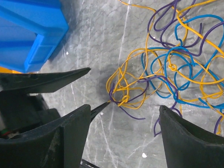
<question>How much further along its pointing direction must the tool tip go to reach the level of the small yellow-purple knot at pixel (124, 99), in centimeters?</question>
<answer>6.7 cm</answer>
